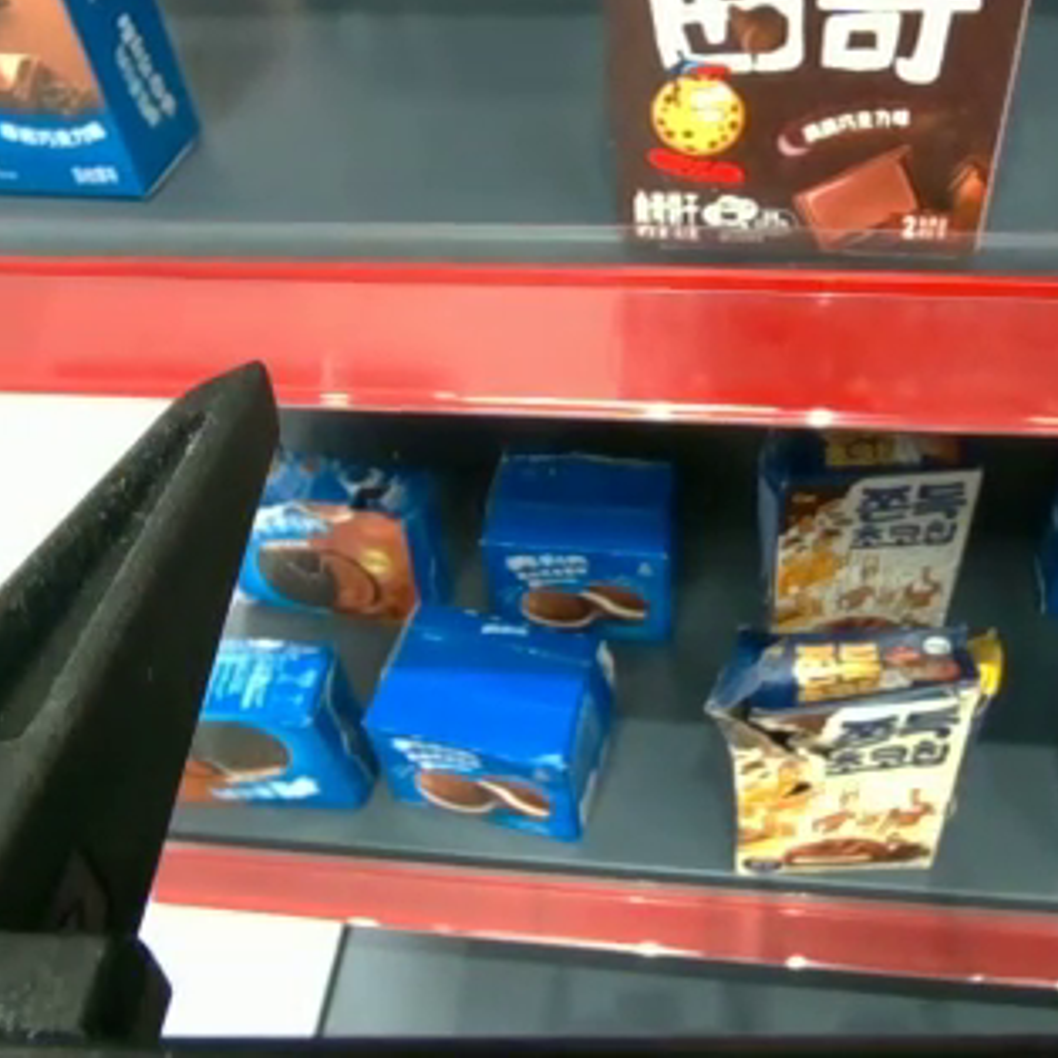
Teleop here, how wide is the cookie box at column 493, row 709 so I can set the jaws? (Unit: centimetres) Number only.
11.8
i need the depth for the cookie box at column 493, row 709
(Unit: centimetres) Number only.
54.3
